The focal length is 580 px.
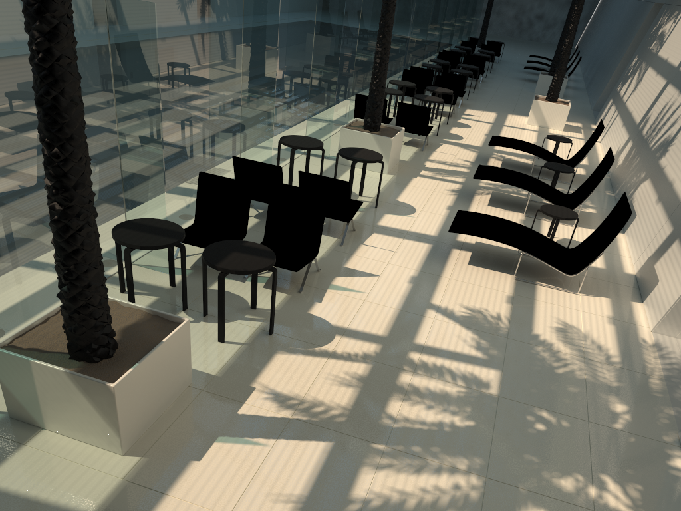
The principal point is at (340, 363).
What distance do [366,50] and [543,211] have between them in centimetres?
658

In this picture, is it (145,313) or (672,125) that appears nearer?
(145,313)

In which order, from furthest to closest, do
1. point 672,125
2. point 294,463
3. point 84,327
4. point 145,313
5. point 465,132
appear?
point 465,132 > point 672,125 > point 145,313 > point 294,463 > point 84,327

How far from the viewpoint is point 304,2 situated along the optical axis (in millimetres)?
9350

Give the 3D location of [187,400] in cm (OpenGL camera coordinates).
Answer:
(-128, -31, -485)

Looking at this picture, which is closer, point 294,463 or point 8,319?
point 294,463

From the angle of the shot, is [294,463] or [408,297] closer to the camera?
[294,463]

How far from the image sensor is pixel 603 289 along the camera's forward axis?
25.3ft

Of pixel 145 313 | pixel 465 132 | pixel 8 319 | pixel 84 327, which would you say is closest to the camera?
pixel 84 327

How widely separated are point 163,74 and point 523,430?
5.27 metres

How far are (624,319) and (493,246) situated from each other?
2.22 metres

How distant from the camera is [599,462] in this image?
4.84 meters

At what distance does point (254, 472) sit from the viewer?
4277 mm

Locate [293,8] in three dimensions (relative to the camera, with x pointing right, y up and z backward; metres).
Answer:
(-0.73, 5.51, -9.00)

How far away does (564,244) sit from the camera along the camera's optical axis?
8898 millimetres

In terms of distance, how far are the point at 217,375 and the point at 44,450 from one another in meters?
1.52

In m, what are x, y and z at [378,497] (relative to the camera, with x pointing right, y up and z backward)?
(0.27, -0.98, -4.23)

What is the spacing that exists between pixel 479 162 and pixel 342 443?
948 cm

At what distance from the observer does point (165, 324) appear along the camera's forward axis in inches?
185

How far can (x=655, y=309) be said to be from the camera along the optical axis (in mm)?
7034

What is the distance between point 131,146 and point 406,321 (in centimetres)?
337

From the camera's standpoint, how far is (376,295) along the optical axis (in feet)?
22.3

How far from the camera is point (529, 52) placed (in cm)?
3355
